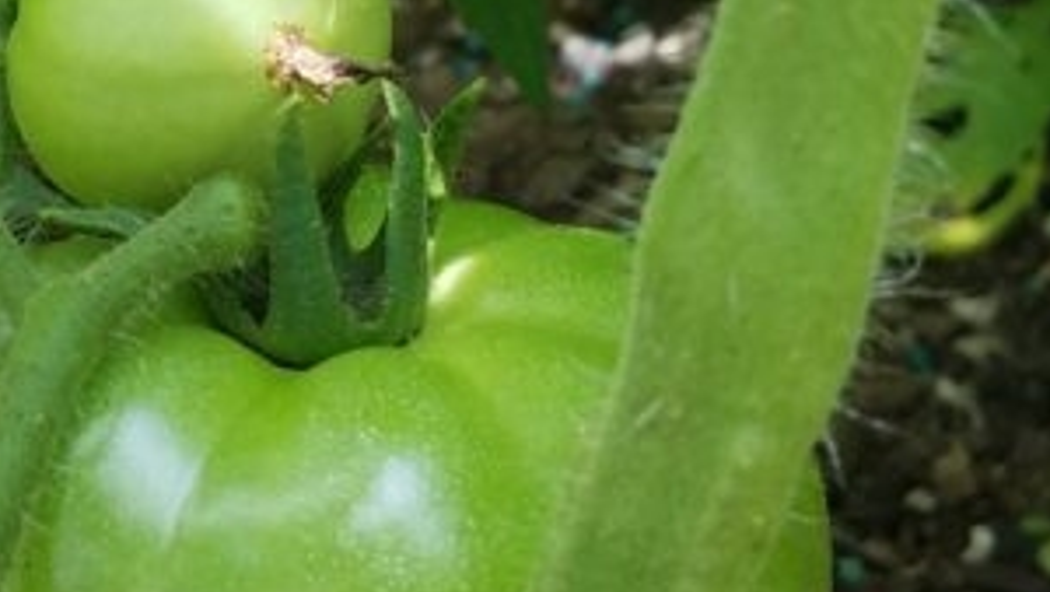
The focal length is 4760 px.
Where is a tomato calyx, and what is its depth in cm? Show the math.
Position in the image: (334, 264)
Edges: (271, 362), (421, 124)
Apparent size = sqrt((421 - 271)**2 + (362 - 124)**2) = 281 px
True size ~ 2.5 cm
Depth = focal length * true size / apparent size = 4760 * 2.5 / 281 = 42.3 cm
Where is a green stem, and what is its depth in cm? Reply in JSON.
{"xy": [47, 425], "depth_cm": 39.3}
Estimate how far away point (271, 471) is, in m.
0.409
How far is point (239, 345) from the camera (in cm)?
42.6
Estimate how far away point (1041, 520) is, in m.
0.583
